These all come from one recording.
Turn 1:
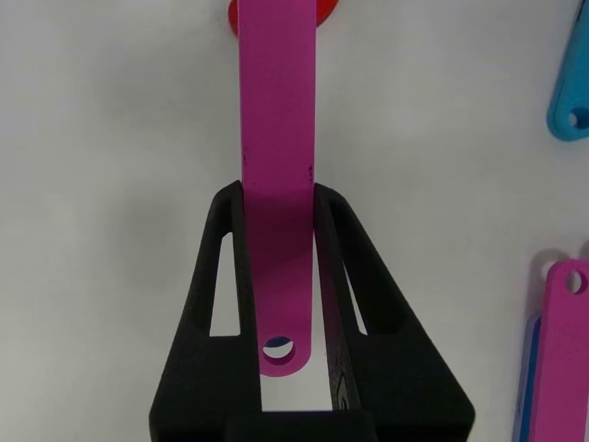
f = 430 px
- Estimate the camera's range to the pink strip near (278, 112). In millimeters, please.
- Depth: 112 mm.
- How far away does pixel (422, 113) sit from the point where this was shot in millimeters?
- Maybe 190 mm.
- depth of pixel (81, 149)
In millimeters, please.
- Close to 170 mm.
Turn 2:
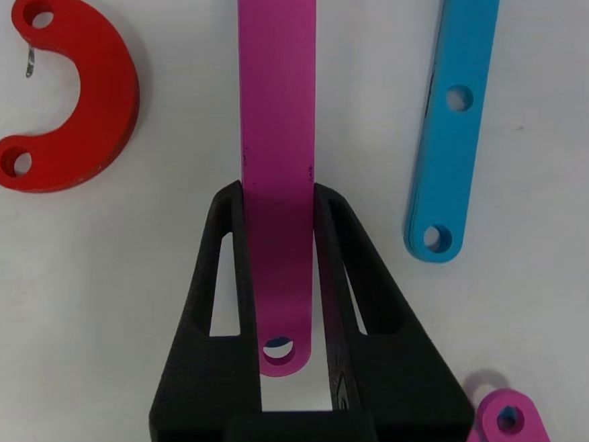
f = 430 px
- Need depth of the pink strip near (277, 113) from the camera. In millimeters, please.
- Roughly 113 mm.
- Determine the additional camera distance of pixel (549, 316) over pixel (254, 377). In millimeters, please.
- Just about 96 mm.
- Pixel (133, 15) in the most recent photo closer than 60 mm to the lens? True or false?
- False.
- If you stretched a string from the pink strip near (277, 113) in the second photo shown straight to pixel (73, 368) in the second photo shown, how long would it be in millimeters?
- Roughly 108 mm.
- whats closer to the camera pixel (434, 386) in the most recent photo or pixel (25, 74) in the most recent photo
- Should be pixel (434, 386) in the most recent photo.
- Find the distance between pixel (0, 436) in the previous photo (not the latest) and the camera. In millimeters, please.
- Somewhere near 162 mm.
